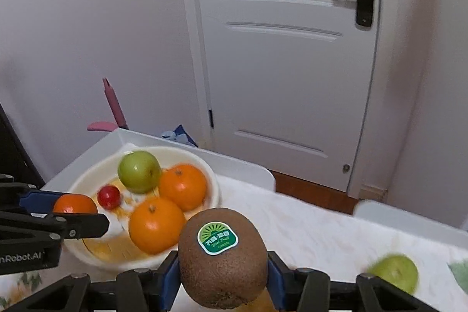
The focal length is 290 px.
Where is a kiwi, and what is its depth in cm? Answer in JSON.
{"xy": [228, 278], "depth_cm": 11.8}
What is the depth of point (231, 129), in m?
1.475
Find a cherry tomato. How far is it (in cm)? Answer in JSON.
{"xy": [108, 196], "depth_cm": 34.2}
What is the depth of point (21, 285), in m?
0.279
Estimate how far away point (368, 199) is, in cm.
129.1
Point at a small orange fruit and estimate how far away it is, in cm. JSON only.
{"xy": [158, 222], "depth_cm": 27.6}
